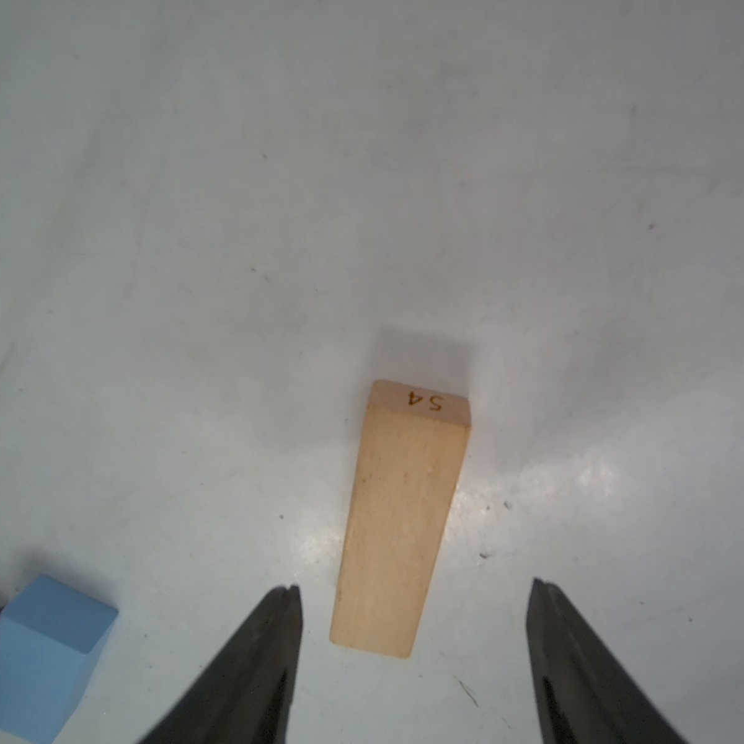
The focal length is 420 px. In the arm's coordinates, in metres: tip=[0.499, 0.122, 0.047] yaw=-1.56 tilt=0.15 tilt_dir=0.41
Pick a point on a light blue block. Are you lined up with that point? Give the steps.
Light blue block: at (53, 626)
Spot straight below the gripper: (423, 563)
Error right in the image ≈ -0.117 m
Error up in the image ≈ -0.037 m
Image right, in the arm's axes = (cos(yaw), sin(yaw)) = (cos(-1.56), sin(-1.56)) = (0.011, -1.000)
Image up, in the arm's axes = (-sin(yaw), cos(yaw)) = (1.000, 0.011)
Move = error right · image right + error up · image up = -0.117 · (0.011, -1.000) + (-0.037) · (1.000, 0.011) = (-0.038, 0.117) m
Goal = tip + move = (0.499, 0.122) + (-0.038, 0.117) = (0.461, 0.239) m
Length of the move = √((-0.038)² + 0.117²) = 0.123 m
Lined up (within 0.02 m)? 0.123 ≥ 0.02, so no
